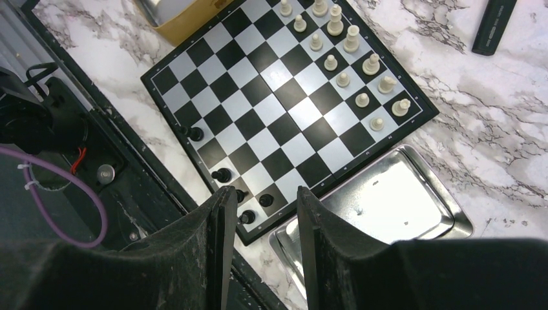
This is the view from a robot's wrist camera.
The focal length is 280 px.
Q: Would you say the black pawn seen at (221, 174) is less than 84 mm from the gripper's fingertips? (Y/N)
A: N
Q: Tell me how much farther the gripper must advance to line up with the board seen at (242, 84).
A: 228 mm
Q: Distance from the jaw tips to the silver metal tray seen at (394, 200) along the approach axis?
A: 93 mm
Q: right of the claw: the board? (Y/N)
A: N
